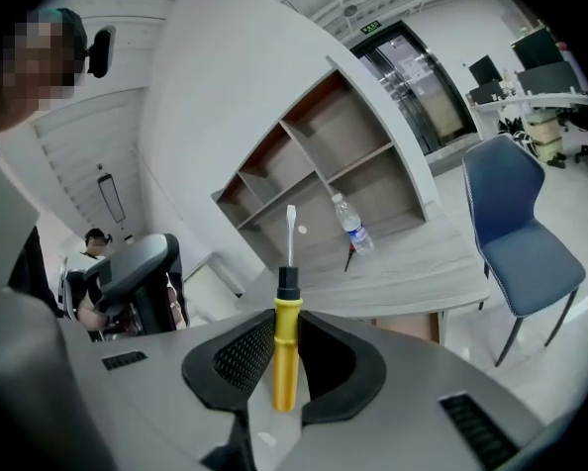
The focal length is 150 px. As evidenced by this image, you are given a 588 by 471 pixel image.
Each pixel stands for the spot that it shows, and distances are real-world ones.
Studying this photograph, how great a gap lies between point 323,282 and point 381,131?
1.742 ft

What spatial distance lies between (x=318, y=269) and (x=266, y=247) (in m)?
0.46

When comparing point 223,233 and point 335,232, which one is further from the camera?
point 223,233

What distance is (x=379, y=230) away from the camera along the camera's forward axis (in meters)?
0.53

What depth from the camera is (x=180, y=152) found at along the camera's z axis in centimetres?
85.5

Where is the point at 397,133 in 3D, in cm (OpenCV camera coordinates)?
(34.1, -33.3, 37.9)

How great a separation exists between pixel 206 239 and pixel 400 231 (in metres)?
1.55

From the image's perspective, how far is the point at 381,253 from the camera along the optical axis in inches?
16.50

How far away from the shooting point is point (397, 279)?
309 millimetres

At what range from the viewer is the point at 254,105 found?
50.9cm

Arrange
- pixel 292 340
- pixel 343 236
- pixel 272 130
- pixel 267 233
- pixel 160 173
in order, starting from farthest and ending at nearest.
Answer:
1. pixel 160 173
2. pixel 267 233
3. pixel 343 236
4. pixel 272 130
5. pixel 292 340

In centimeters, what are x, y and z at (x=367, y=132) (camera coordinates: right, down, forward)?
(25.5, -35.2, 42.4)

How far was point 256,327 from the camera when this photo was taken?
8.2 cm

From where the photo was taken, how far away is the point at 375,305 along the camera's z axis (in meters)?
0.29

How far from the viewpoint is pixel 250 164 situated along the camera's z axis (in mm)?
632

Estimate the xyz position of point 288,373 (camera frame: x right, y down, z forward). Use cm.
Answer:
(-0.3, 11.0, 9.4)

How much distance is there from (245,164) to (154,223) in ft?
9.05

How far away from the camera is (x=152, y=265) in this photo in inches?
3.45

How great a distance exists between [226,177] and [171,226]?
1.54 m

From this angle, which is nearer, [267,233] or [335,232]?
[335,232]

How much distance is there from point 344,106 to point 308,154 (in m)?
0.22

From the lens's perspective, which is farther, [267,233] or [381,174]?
[267,233]

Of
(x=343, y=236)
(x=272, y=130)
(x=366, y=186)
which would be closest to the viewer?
(x=272, y=130)
